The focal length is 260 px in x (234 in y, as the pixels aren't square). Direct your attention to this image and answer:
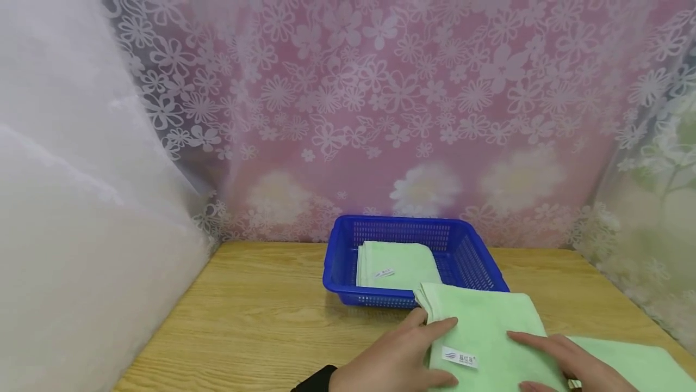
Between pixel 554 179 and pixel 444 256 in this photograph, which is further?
pixel 444 256

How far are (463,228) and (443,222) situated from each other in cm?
5.1

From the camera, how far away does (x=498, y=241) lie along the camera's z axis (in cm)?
73.4

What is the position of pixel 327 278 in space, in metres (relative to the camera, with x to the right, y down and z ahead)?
(-0.032, 0.182, 0.520)

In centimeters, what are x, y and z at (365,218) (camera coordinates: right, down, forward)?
(5.9, 6.7, 70.0)

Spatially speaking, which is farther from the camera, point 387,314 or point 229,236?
point 229,236

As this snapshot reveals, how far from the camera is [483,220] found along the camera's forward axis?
0.70m

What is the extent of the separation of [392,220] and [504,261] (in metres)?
0.31

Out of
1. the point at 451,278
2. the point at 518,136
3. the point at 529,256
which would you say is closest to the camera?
the point at 518,136

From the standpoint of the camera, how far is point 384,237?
2.349 ft

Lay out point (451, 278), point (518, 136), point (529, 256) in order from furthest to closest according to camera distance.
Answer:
point (529, 256)
point (451, 278)
point (518, 136)

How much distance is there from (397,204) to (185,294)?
56.4 cm

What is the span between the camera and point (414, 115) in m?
0.55

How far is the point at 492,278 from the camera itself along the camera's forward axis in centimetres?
52.3

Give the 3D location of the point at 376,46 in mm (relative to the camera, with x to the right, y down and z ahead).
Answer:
(60, -298, 472)

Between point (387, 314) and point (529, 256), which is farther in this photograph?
point (529, 256)

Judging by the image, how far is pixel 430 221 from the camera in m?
0.69

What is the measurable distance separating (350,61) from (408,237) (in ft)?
1.61

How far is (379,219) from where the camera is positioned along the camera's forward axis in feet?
2.29

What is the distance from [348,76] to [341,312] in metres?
0.54

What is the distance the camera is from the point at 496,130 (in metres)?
0.55

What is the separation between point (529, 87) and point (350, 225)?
503mm

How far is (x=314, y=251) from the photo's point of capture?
74.6 cm
